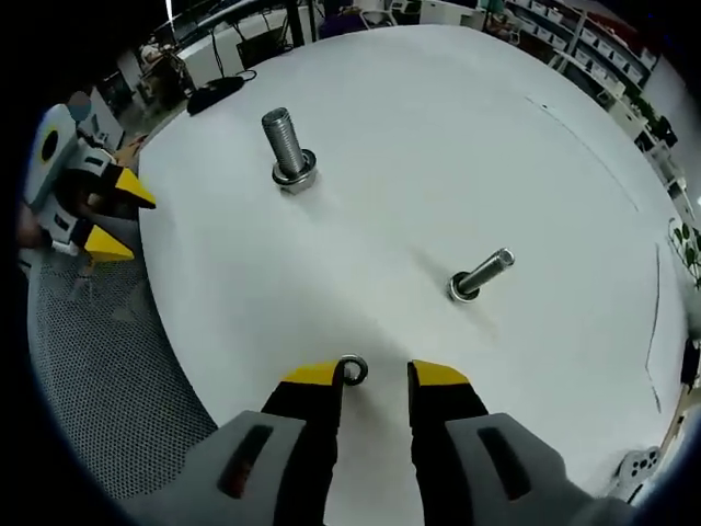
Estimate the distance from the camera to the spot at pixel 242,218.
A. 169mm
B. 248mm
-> A
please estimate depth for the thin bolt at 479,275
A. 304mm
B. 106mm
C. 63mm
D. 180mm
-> B
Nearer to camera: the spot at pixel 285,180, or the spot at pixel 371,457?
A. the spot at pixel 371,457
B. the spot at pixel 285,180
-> A
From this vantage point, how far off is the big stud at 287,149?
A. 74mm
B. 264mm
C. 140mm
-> C
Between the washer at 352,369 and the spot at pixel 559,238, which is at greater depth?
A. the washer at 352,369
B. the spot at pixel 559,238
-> B
